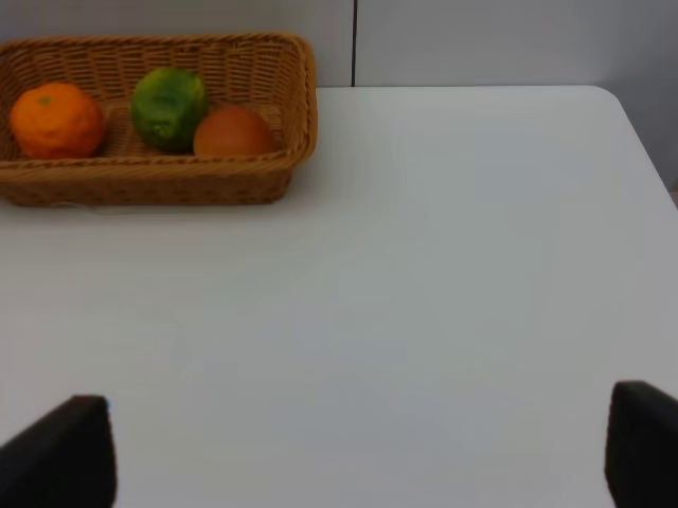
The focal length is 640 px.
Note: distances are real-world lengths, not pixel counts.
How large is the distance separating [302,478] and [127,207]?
292 mm

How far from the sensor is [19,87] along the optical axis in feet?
2.002

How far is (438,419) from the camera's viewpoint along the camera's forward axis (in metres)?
0.415

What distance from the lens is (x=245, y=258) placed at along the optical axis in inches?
20.26

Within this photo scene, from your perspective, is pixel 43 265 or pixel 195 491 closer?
pixel 195 491

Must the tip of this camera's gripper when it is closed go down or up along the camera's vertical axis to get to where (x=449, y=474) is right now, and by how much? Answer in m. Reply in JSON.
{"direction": "down", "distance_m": 0.101}

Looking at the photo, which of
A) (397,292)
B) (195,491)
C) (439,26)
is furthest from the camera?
(439,26)

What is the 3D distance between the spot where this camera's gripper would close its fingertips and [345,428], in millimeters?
301

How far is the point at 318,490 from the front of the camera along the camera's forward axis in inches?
15.05

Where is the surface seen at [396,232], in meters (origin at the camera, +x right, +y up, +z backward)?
(0.050, 0.022, -0.536)

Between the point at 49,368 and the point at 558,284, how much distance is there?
1.236ft

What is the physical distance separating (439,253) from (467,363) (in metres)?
0.107

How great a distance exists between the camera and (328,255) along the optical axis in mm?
517

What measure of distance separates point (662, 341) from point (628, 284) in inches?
2.16

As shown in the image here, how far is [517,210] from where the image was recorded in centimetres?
55.5

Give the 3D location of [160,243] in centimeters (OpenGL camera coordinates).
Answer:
(-14.5, 1.2, -52.6)

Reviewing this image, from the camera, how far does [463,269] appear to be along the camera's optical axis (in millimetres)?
506

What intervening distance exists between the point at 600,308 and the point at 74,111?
45.1cm

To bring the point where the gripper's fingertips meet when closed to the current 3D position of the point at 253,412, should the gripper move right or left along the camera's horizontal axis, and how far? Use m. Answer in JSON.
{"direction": "left", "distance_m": 0.059}

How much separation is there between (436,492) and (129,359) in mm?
225

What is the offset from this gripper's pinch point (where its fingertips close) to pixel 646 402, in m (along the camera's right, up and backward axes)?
(0.047, 0.007, 0.013)

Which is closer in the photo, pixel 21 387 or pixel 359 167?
pixel 21 387

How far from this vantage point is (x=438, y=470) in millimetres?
391

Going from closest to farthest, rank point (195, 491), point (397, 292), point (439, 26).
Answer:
point (195, 491) → point (397, 292) → point (439, 26)

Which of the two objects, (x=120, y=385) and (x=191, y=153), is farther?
(x=191, y=153)

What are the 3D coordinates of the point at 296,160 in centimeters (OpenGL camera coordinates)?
(-3.2, 7.6, -49.5)

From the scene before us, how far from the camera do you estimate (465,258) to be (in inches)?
20.26
